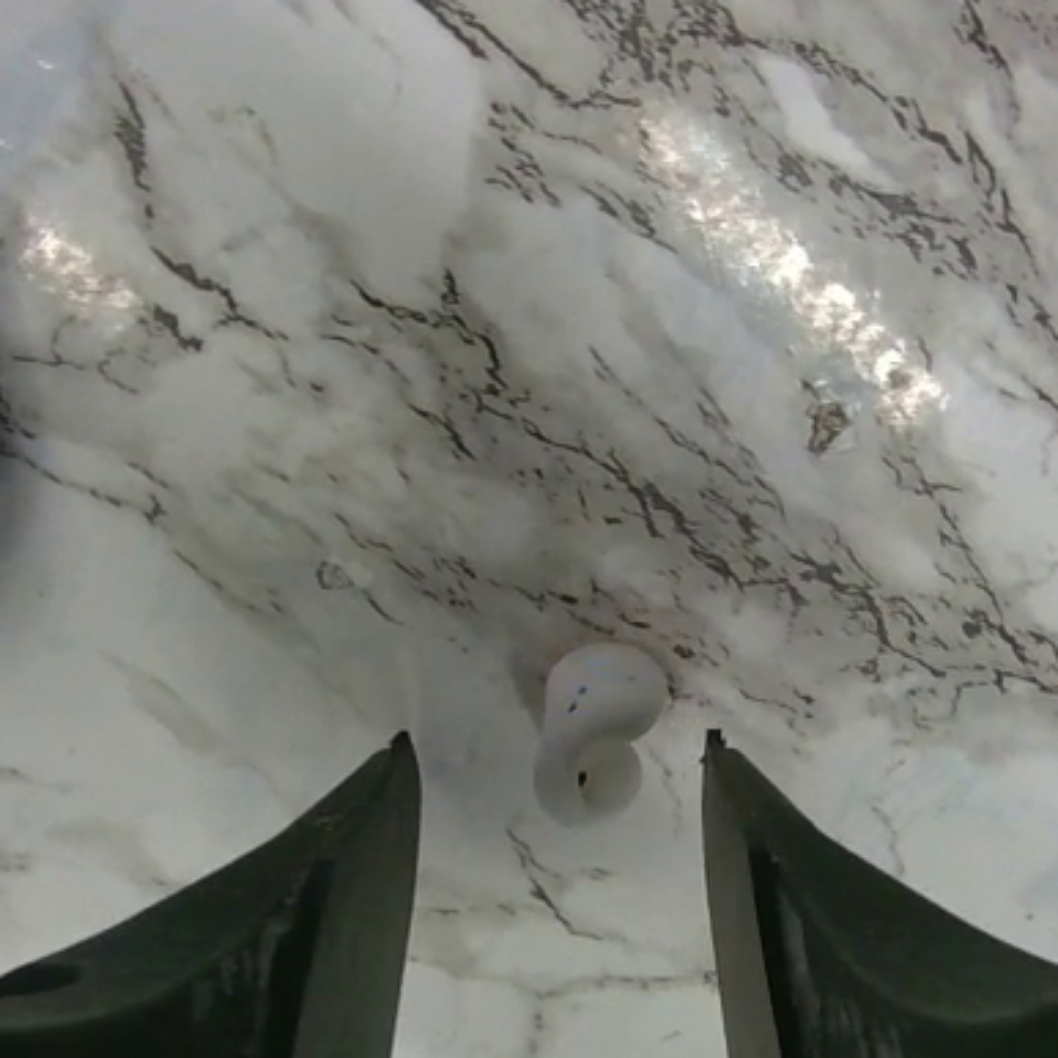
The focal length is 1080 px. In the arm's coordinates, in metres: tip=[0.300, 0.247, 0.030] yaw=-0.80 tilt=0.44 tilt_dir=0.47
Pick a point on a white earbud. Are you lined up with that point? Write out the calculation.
White earbud: at (604, 689)
Spot straight below the gripper: (549, 725)
Error right in the image: about 0.008 m
Error up in the image: about 0.005 m
Image right, in the arm's axes = (cos(yaw), sin(yaw)) = (cos(-0.80), sin(-0.80)) = (0.697, -0.717)
Image up, in the arm's axes = (-sin(yaw), cos(yaw)) = (0.717, 0.697)
Move = error right * image right + error up * image up = 0.008 * (0.697, -0.717) + 0.005 * (0.717, 0.697) = (0.009, -0.002) m
Target = tip + move = (0.300, 0.247) + (0.009, -0.002) = (0.309, 0.245) m
Distance to move = sqrt(0.009^2 + (-0.002)^2) = 0.009 m
Lined up (within 0.02 m)? 0.009 < 0.02, so yes
